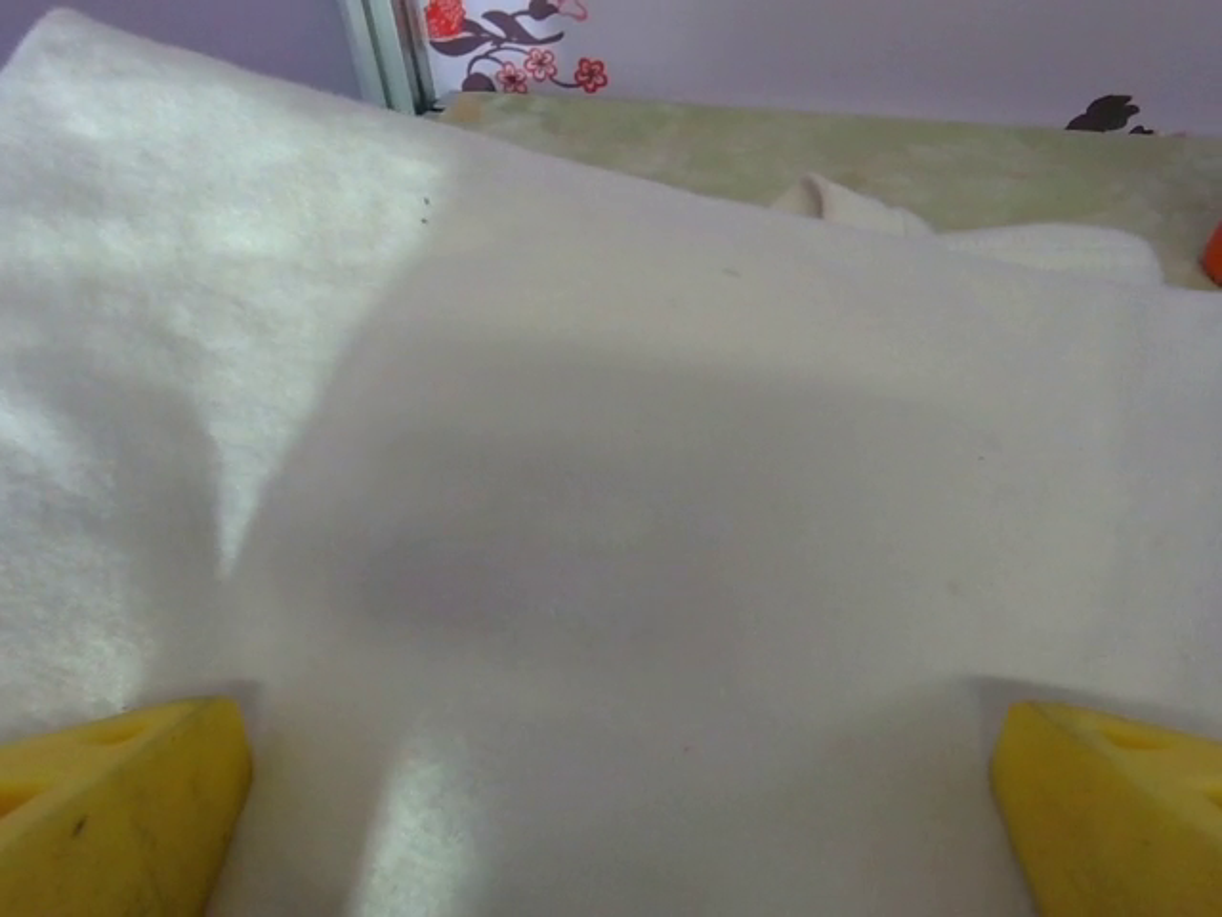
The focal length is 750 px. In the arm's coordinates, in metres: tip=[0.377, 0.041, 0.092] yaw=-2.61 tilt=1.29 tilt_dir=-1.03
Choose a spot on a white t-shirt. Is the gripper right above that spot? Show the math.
White t-shirt: pixel (669, 478)
Where the gripper would land: (620, 708)
Offset right in the picture ≈ 0.008 m
Offset up in the picture ≈ 0.035 m
Picture right, in the arm's axes = (cos(yaw), sin(yaw)) = (cos(-2.61), sin(-2.61)) = (-0.862, -0.507)
Picture up, in the arm's axes = (-sin(yaw), cos(yaw)) = (0.507, -0.862)
Move = offset right × picture right + offset up × picture up = 0.008 × (-0.862, -0.507) + 0.035 × (0.507, -0.862) = (0.011, -0.034) m
Target = tip + move = (0.377, 0.041) + (0.011, -0.034) = (0.388, 0.007) m
Distance to move = √(0.011² + (-0.034)²) = 0.036 m
Lined up (within 0.02 m)? 0.036 ≥ 0.02, so no
